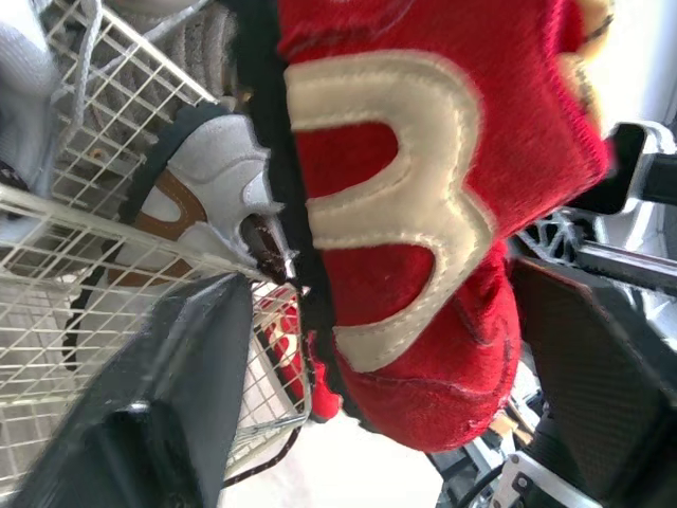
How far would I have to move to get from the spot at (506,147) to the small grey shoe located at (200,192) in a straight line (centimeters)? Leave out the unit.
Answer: 16.3
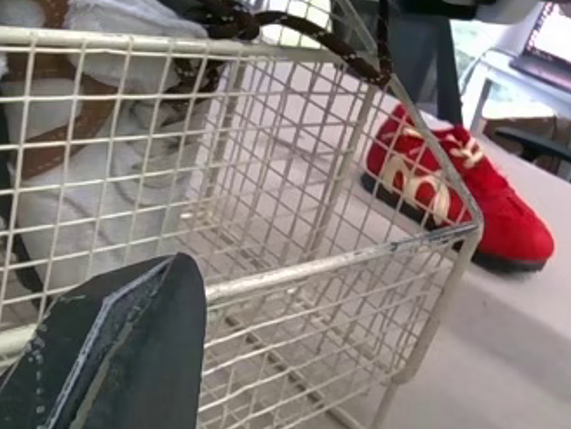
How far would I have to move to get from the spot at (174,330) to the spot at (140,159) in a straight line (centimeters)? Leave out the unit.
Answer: 14.7
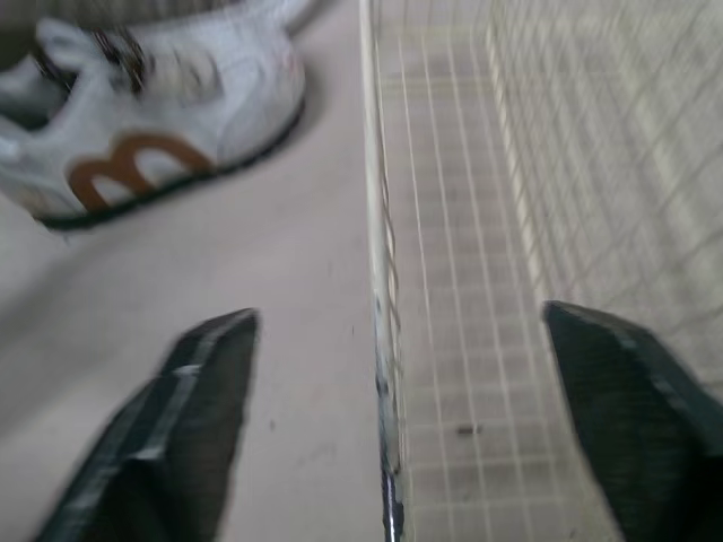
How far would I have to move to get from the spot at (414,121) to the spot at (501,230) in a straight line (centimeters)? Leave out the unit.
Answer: 7.4
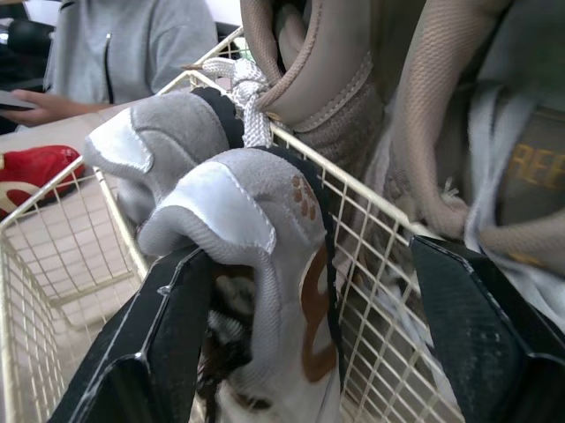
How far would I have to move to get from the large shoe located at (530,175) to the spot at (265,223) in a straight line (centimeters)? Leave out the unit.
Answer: 7.2
